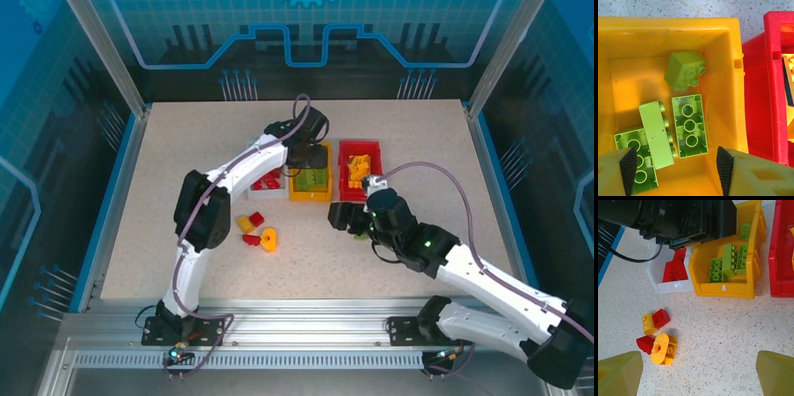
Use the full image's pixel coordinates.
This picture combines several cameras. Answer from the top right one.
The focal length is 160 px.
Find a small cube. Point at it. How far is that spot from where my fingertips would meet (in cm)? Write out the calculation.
Where the fingertips would meet: at (677, 156), depth ~ 9.3 cm
Small cube: at (684, 70), depth ~ 14.3 cm
Ahead = object depth - fingertip depth = 14.3 - 9.3 = 5.0 cm
Right of the fingertips ~ 0.7 cm
Down from the fingertips ~ -5.9 cm
Straight-line distance = sqrt(ahead**2 + right**2 + down**2) = sqrt(5.0**2 + 0.7**2 + (-5.9)**2) = 7.8 cm
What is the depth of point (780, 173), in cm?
6.2
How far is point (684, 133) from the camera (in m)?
0.167
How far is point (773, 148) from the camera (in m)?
0.126
